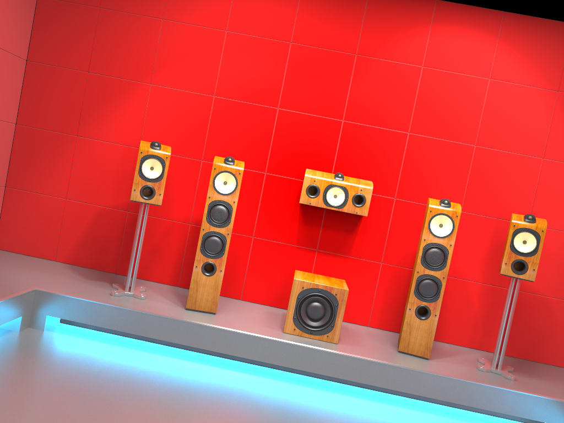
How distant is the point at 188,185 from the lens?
3.77 m

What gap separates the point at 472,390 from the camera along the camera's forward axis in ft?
9.57

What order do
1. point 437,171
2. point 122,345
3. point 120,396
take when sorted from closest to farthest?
point 120,396 < point 122,345 < point 437,171

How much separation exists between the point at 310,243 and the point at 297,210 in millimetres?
272

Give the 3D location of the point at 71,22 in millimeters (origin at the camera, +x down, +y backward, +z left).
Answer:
(-1456, -3770, 1622)

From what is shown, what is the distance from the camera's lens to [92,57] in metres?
3.77

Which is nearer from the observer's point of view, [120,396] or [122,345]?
[120,396]

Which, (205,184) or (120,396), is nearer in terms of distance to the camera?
(120,396)

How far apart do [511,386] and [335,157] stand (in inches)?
75.5

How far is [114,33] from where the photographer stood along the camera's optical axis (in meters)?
3.75

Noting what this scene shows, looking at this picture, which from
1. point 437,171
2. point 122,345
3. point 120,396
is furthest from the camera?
point 437,171

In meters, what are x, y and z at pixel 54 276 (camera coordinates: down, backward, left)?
(0.45, -3.42, 1.59)

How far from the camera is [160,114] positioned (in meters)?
3.76

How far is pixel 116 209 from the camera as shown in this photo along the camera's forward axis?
3.81 m

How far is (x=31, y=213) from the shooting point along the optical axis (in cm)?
384

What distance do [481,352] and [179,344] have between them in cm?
221

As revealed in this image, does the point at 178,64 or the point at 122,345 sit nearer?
the point at 122,345

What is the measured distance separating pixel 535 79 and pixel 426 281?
175cm

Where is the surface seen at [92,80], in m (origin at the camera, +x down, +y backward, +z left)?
(-1.01, -3.78, 1.46)

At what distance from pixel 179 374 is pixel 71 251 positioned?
5.29 ft

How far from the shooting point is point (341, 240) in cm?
372

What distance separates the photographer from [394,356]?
312cm

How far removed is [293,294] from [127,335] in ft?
3.73
